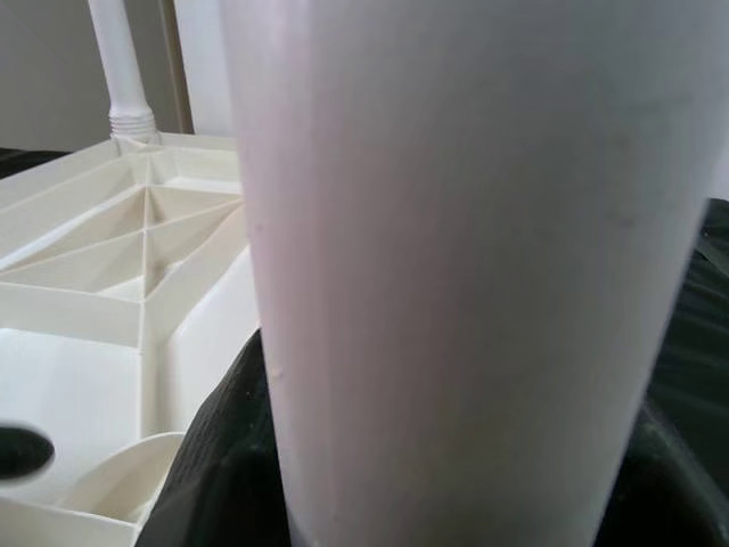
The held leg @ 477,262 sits 5 centimetres from the camera.
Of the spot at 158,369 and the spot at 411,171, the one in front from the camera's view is the spot at 411,171.
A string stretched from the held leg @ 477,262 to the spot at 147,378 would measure 24 centimetres.
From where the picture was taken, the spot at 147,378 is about 24 centimetres away.
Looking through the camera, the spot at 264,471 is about 6 centimetres away.
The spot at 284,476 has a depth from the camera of 6 centimetres.
